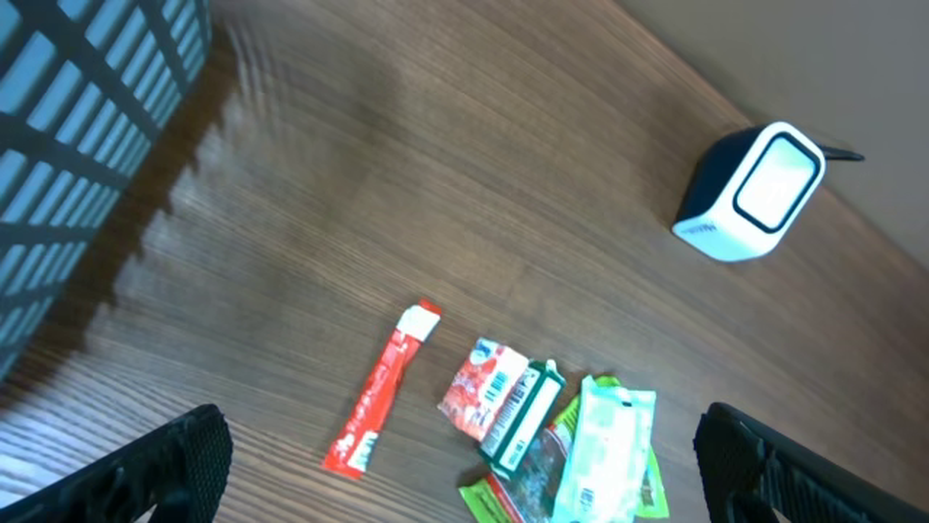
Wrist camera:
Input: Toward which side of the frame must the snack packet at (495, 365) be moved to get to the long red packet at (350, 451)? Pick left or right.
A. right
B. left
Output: B.
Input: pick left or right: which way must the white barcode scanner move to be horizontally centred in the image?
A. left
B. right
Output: A.
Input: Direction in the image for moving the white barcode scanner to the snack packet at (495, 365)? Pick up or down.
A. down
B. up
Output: A.
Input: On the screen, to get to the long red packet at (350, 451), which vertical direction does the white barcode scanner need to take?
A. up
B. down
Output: B.
